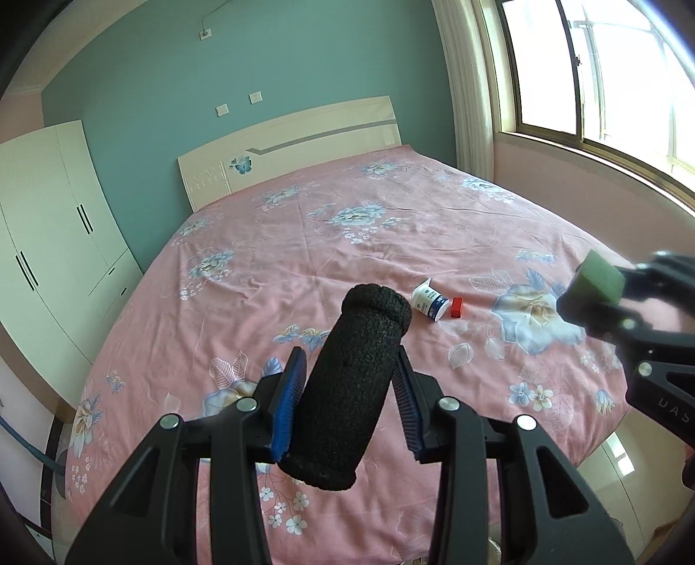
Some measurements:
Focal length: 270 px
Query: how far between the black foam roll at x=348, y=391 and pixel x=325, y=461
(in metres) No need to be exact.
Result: 0.03 metres
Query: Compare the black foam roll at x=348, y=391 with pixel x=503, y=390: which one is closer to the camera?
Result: the black foam roll at x=348, y=391
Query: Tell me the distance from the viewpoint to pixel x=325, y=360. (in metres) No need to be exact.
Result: 0.10 metres
